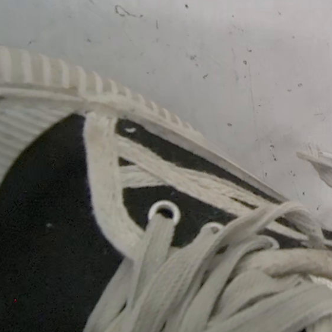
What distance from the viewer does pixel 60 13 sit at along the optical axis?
0.554ft

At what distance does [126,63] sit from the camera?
17.6 centimetres

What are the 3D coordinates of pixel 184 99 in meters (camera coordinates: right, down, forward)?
(0.009, -0.028, 0.183)

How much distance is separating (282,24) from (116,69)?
0.259ft

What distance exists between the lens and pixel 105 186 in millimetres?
117

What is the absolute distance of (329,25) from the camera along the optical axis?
19.1cm

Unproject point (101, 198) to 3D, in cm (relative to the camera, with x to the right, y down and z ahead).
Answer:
(-1.5, 0.7, 11.6)

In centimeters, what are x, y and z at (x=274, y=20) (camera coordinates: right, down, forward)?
(5.1, -6.6, 18.5)

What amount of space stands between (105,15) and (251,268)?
0.386 ft

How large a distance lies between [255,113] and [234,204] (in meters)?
0.088

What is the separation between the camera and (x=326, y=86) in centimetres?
19.6

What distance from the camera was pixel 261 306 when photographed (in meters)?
0.088

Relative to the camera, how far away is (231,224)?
100 millimetres

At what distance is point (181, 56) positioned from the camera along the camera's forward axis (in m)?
0.180

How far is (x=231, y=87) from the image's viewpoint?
18.7cm

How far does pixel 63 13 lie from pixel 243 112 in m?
0.081
